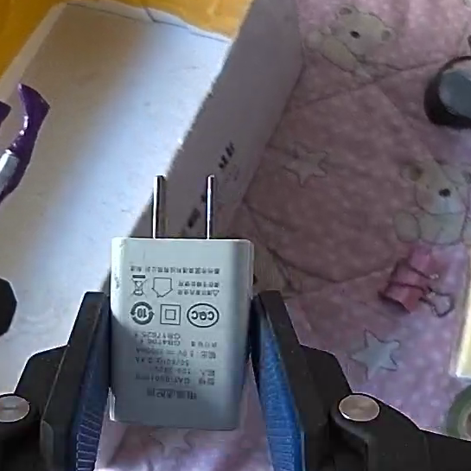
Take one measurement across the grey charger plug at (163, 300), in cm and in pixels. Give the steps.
Physical span ≈ 2.9 cm
Edges: (110, 298), (248, 305)
Apparent span = √((248 − 110)² + (305 − 298)²) = 138 px
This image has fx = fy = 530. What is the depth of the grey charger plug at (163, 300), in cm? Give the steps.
Distance = focal length × physical span ÷ apparent span = 530 × 2.9 ÷ 138 = 11.1 cm
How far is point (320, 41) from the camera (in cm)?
36.9
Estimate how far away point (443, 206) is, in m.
0.30
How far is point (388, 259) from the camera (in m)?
0.30
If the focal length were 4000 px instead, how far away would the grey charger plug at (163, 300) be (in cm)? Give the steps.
Distance = focal length × physical span ÷ apparent span = 4000 × 2.9 ÷ 138 = 84.1 cm
